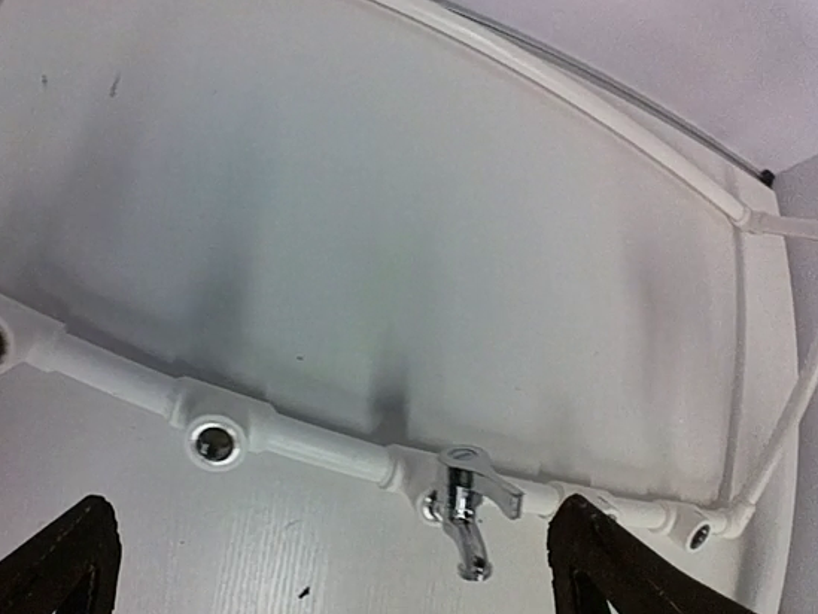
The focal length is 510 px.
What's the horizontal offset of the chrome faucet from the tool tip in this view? Right by 7.0 cm.
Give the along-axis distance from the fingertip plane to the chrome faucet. Approximately 12.1 cm.
